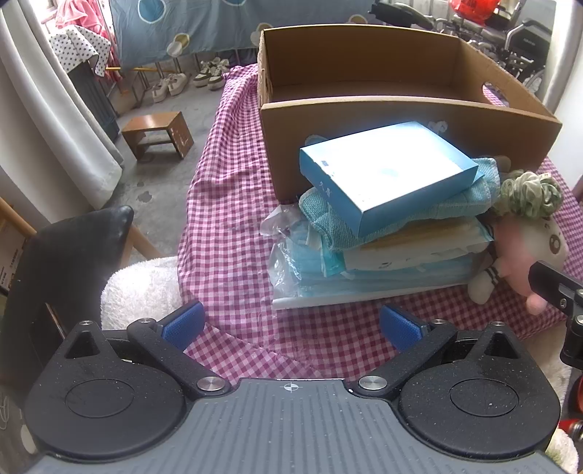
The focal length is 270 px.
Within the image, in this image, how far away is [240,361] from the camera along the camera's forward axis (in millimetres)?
203

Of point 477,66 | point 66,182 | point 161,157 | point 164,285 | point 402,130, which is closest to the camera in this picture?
point 402,130

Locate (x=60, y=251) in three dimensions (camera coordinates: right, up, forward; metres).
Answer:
(-0.411, -0.021, 0.357)

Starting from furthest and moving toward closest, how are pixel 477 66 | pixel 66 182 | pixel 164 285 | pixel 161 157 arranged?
pixel 161 157 → pixel 66 182 → pixel 477 66 → pixel 164 285

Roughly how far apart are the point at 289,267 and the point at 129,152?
132.2 centimetres

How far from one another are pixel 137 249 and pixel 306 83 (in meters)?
0.411

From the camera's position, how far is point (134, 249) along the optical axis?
43.8 centimetres

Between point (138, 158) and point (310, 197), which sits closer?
point (310, 197)

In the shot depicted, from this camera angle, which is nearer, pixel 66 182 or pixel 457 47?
pixel 457 47

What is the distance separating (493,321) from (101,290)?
464 millimetres

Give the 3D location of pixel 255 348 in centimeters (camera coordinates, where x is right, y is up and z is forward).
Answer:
(-3.0, -8.7, 20.7)

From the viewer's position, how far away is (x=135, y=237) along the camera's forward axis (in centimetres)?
40.6

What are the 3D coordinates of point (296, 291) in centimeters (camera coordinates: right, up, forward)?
(0.3, -4.0, 21.2)

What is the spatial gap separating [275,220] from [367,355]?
0.148m

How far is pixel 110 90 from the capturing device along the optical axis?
135.1 cm

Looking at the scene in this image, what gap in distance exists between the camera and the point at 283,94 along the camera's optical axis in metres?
0.401

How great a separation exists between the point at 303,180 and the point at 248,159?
4.00 inches

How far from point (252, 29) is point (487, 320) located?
5.852 ft

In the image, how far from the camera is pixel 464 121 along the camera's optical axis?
202 mm

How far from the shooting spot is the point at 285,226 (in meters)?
0.252

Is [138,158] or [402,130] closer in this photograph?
[402,130]

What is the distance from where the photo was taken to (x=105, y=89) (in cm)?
131.9

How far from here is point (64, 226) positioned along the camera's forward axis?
1.267ft
